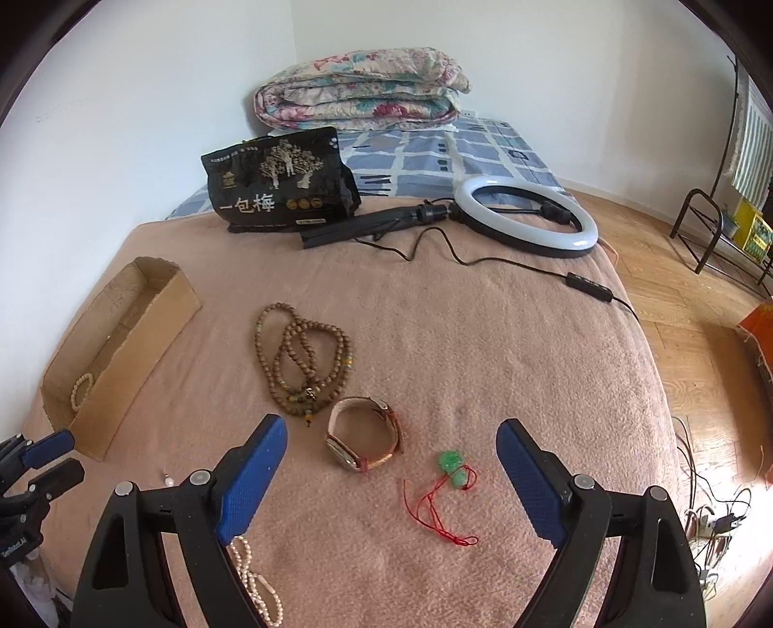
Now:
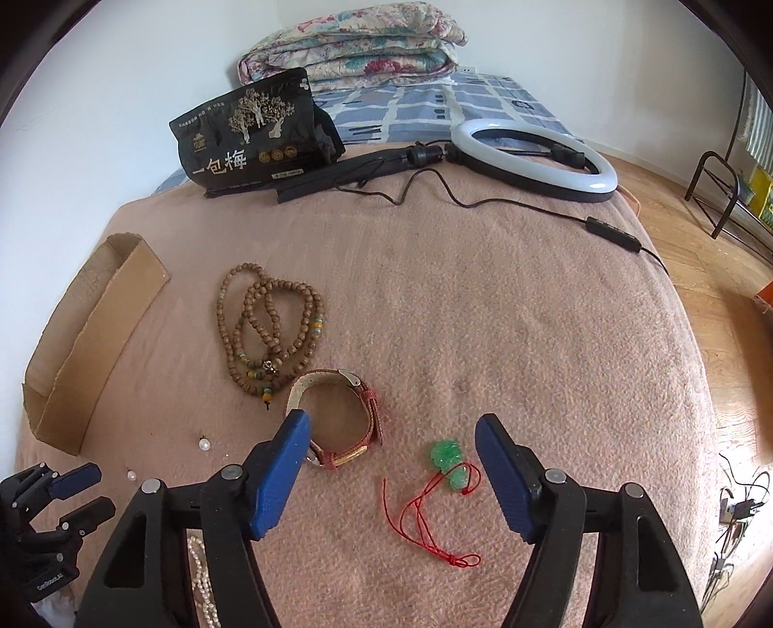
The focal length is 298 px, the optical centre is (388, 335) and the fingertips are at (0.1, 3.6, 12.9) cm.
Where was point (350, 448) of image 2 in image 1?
[379, 455]
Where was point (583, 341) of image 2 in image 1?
[556, 377]
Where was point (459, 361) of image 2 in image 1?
[459, 392]
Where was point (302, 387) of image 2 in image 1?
[338, 409]
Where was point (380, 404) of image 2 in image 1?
[401, 423]
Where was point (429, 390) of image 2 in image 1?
[437, 414]
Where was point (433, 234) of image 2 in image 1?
[438, 289]
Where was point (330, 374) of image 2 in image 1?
[362, 400]
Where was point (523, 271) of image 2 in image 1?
[510, 322]
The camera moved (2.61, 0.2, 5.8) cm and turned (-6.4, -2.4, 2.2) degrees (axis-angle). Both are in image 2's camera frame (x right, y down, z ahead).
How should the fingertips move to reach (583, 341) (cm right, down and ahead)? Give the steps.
Match in image 1: (556, 377)
Lens distortion: too large to triangulate
Depth: about 18.4 cm
Right of the camera: about 14.3 cm
Down from the camera: about 0.4 cm
Offset = (right, down, depth) - fingertips = (14.3, 0.4, 18.4) - (0.1, 3.6, 12.9) = (14.2, -3.2, 5.5) cm
Between the fingers? no
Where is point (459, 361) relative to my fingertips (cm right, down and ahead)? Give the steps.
Match in image 1: (459, 392)
Lens distortion: too large to triangulate
Depth: about 18.8 cm
Right of the camera = (x - centre x) * depth / focal length = (459 - 388) * 18.8 / 298 = 4.5 cm
Down from the camera = (y - centre y) * depth / focal length = (361 - 335) * 18.8 / 298 = 1.6 cm
Offset = (right, down, depth) - fingertips = (4.5, 1.6, 18.8) - (0.1, 3.6, 12.9) = (4.4, -2.0, 5.9) cm
Between the fingers? no
